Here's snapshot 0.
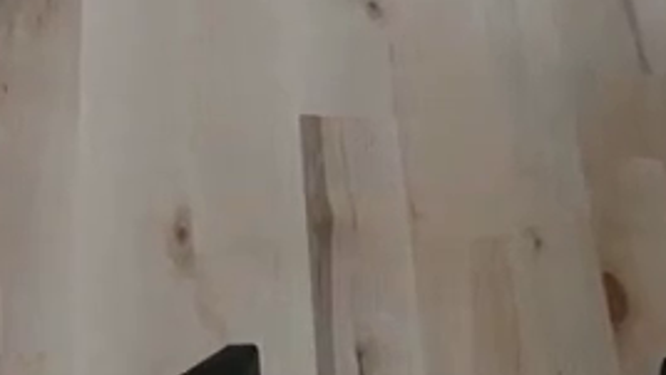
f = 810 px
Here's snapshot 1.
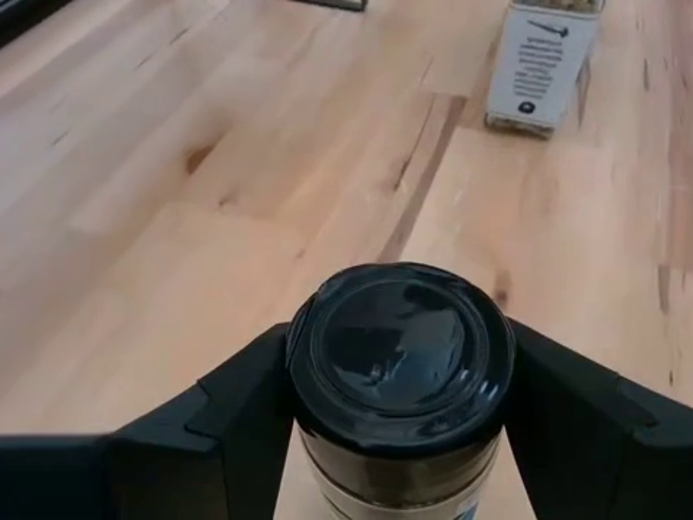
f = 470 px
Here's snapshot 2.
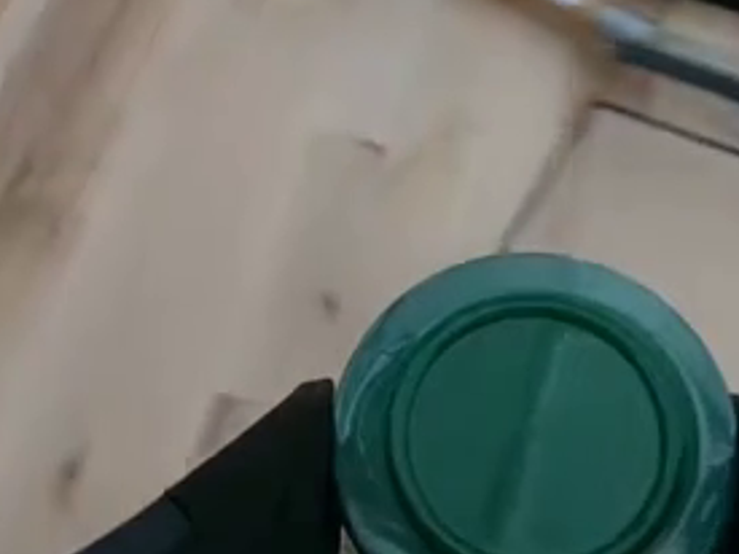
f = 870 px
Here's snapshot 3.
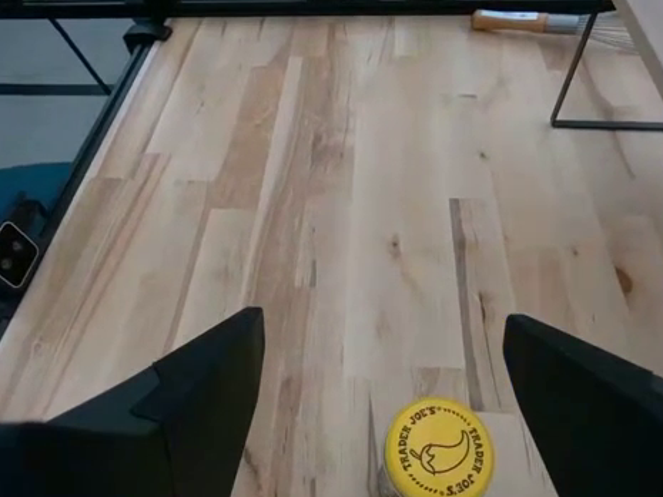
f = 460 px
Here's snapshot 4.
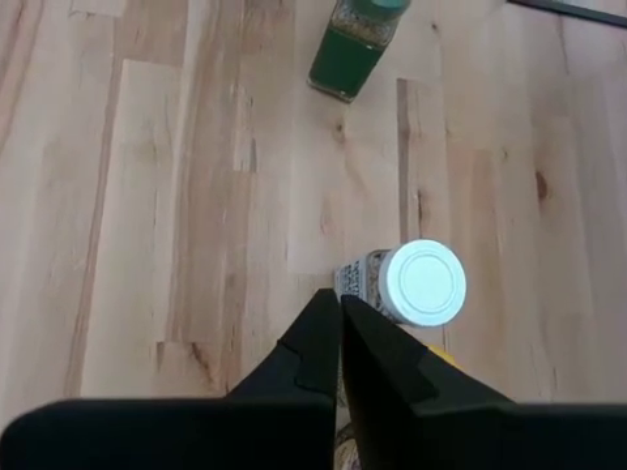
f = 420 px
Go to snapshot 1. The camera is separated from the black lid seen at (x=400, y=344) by 3.4 inches.
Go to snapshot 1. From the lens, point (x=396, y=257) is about 9.1 inches away.
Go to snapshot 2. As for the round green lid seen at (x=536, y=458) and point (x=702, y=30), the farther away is point (x=702, y=30).
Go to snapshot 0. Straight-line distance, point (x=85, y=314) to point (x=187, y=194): 2.4 inches.
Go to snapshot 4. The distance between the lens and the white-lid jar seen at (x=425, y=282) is 8.6 inches.
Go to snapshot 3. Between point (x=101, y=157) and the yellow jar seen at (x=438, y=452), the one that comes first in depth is the yellow jar seen at (x=438, y=452).
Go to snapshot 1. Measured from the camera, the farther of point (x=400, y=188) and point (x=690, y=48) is point (x=690, y=48).
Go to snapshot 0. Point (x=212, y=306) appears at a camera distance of 12.4 inches.
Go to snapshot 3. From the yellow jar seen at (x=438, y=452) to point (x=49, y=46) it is 94.5 inches.
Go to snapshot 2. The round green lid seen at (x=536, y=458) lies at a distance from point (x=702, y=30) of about 20.3 inches.
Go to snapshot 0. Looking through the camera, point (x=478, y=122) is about 14.6 inches away.
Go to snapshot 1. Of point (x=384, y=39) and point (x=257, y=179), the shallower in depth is point (x=257, y=179).
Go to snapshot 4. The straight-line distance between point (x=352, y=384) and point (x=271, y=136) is 10.6 inches.
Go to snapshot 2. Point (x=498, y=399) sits 3.7 inches from the camera.
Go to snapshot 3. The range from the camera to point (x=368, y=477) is 11.7 inches.
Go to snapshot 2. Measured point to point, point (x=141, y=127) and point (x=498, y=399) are 16.3 inches apart.
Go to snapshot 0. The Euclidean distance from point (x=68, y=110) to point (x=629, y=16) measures 10.9 inches.
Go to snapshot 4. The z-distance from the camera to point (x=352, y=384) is 3.5 inches.
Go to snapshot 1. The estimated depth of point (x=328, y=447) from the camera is 3.2 inches.
